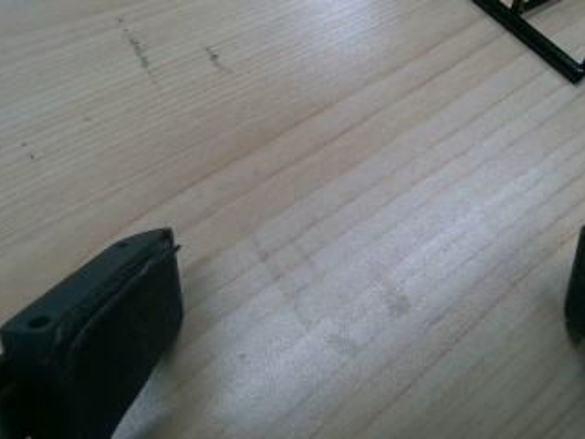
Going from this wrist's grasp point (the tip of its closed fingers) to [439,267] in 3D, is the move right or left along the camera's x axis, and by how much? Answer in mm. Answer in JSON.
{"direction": "right", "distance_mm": 18}

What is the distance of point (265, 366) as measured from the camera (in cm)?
9.5

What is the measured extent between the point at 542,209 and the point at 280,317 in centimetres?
7.8

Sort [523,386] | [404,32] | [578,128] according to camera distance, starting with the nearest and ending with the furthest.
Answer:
1. [523,386]
2. [578,128]
3. [404,32]

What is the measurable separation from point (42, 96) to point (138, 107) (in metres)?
0.034

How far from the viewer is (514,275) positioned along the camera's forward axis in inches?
3.84

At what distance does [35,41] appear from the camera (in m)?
0.153

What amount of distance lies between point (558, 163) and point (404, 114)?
48mm

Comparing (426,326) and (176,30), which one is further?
(176,30)

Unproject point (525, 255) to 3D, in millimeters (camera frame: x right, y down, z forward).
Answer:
(62, 9, 99)

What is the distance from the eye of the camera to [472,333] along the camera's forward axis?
93 mm

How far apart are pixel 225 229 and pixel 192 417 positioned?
0.154 ft

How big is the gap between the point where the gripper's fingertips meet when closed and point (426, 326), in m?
0.028

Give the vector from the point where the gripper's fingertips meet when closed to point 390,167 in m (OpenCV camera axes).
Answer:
(0.008, -0.023, 0.003)

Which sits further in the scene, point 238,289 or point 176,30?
point 176,30

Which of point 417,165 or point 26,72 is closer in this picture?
point 417,165

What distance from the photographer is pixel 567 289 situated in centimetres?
9.4

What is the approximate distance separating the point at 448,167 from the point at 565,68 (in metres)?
0.057

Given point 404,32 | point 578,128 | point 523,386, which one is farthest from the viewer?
point 404,32

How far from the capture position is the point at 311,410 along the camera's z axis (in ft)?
0.296

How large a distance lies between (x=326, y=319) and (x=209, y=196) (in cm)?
4.9

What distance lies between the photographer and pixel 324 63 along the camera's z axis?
136 millimetres

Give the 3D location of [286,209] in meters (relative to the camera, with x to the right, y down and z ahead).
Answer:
(-0.002, -0.003, 0.113)

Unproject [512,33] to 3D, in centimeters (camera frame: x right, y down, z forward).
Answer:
(7.8, -6.6, 13.3)

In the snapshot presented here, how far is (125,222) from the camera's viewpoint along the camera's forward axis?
11.7cm

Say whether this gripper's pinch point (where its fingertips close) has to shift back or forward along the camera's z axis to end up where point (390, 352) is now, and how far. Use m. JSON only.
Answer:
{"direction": "back", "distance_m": 0.019}

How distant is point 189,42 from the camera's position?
146 mm
